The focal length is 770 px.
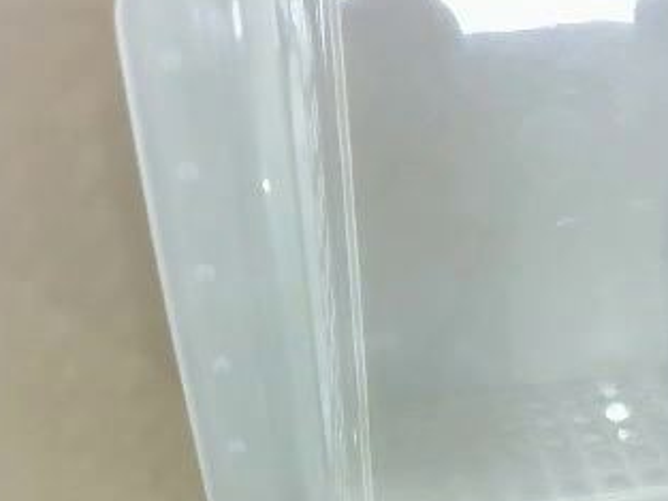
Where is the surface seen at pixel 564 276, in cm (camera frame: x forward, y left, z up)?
(16.6, -5.1, -0.5)

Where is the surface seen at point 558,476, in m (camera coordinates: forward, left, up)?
(0.185, -0.058, -0.056)

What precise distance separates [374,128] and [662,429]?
0.354ft

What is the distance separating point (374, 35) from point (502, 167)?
3.7 cm

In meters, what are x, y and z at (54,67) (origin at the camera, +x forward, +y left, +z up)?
(0.143, 0.054, 0.037)

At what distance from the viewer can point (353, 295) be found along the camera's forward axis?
0.550 ft

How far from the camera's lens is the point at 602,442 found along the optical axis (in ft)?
0.607

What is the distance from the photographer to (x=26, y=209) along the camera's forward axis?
15.4 cm

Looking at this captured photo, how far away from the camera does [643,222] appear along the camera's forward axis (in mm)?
162

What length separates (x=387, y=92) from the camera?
0.148m

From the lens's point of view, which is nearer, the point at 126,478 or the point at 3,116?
the point at 3,116

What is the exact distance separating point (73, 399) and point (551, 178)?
0.387 ft

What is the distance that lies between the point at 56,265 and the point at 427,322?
0.270ft

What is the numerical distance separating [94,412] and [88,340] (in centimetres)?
2.0

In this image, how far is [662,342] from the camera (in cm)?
17.4

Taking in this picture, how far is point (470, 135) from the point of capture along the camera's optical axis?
0.500ft

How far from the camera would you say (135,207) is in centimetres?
15.6

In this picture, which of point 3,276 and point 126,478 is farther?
point 126,478

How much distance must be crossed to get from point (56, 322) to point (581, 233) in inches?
4.60

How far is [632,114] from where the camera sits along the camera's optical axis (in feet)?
0.497

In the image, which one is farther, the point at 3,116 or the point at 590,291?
the point at 590,291
